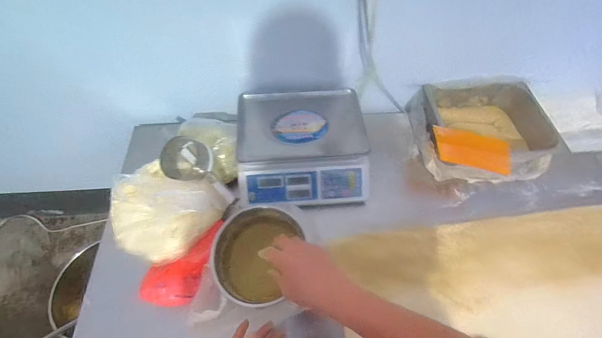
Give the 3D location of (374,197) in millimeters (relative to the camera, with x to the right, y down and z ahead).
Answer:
(197, 76, 692)

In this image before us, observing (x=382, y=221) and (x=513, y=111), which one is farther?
(x=513, y=111)

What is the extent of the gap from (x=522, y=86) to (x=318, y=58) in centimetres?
61.1

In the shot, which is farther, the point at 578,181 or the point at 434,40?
the point at 434,40

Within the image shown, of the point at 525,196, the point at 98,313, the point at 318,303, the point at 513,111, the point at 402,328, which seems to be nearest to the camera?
the point at 402,328

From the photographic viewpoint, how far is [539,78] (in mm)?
781

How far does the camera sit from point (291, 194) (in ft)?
2.138

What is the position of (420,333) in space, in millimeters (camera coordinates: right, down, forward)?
(159, 218, 341)

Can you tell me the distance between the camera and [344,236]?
0.659 m

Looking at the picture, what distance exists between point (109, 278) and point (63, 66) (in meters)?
0.497

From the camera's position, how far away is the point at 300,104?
2.548 ft

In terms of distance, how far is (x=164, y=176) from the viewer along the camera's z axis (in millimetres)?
591

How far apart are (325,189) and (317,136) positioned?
140 mm

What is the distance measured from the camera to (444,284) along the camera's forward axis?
1.896ft

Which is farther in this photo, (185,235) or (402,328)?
(185,235)

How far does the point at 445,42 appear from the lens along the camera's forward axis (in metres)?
0.867

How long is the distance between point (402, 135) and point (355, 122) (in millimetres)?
159

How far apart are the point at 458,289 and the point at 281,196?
45.8 cm

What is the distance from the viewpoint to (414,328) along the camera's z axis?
0.346 metres

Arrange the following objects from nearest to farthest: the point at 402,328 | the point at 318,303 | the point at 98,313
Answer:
the point at 402,328
the point at 318,303
the point at 98,313

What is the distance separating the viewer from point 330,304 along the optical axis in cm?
38.4

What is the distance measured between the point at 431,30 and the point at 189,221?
3.179ft

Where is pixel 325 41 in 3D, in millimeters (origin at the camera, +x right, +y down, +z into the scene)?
(66, -347, 697)
